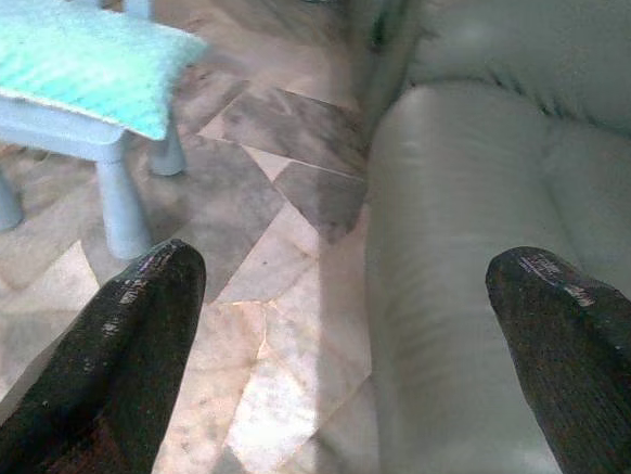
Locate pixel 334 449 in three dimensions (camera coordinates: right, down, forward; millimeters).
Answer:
(31, 351, 725)

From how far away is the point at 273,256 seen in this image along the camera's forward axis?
920 mm

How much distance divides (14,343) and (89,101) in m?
0.427

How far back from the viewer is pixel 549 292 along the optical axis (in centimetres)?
7.8

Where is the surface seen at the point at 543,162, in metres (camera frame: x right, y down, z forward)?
(0.332, -0.108, 0.638)

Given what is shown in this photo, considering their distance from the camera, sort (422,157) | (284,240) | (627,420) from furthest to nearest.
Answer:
(284,240) → (422,157) → (627,420)

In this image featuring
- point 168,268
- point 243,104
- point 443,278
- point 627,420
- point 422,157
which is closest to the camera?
point 627,420

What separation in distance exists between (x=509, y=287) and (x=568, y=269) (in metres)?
0.013

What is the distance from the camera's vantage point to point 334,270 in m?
0.929

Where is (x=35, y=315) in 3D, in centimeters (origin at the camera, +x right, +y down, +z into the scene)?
(-49.4, 13.8, 76.6)

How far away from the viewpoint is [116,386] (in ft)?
0.194

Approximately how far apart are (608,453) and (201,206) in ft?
3.153

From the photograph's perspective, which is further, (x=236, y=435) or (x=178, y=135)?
(x=178, y=135)

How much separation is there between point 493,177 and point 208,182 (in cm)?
67.2

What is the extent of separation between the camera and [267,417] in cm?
72.9

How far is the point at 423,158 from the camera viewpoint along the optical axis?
571 mm

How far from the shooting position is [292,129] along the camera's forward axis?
1.217 metres

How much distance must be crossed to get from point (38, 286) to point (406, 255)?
680mm

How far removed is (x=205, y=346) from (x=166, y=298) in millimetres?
747

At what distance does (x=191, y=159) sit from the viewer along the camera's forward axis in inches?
41.69

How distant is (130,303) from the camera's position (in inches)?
2.71

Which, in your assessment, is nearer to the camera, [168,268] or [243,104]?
[168,268]

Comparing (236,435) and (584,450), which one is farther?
(236,435)
